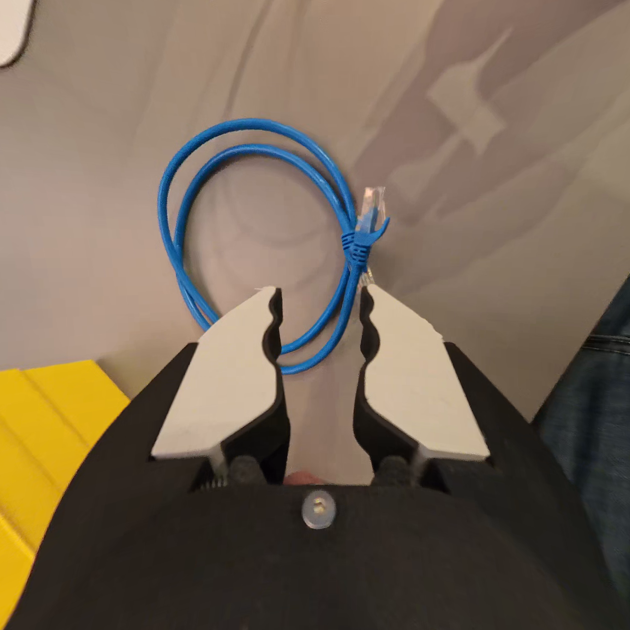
From the lens, point (252,184) is about 199 mm away.
In this photo, of point (306,426) and point (582,537), the more distant one is point (306,426).
Weighing point (7,548) against point (323,43) for camera distance, the nearer is point (323,43).
A string stretched from point (387,36) to point (323,43) would measure 39 mm.
Between point (7,548) and point (306,426), the distance is 299 mm.
Going straight from point (247,158) to point (582,537) covers 229 mm.
Point (247,158) appears at a camera distance of 197 mm.
